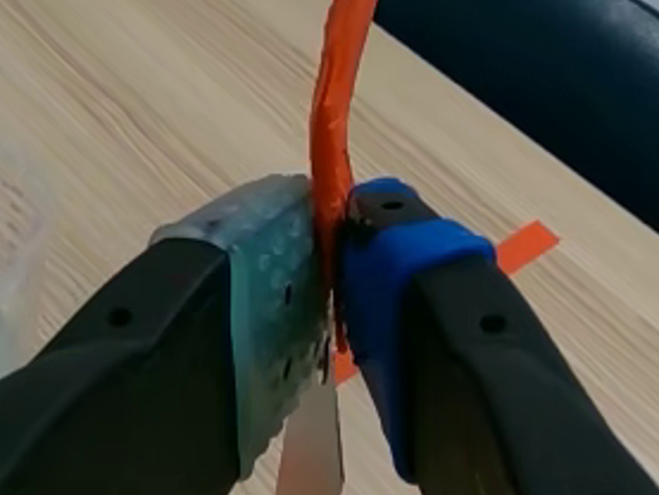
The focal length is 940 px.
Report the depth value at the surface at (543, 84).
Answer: 25 in
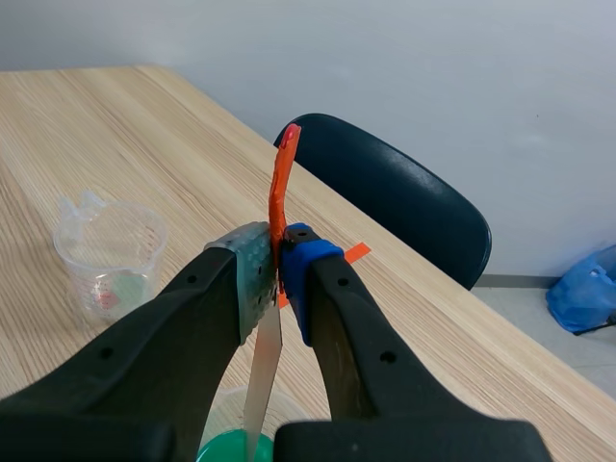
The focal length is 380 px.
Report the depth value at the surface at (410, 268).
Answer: 22 in
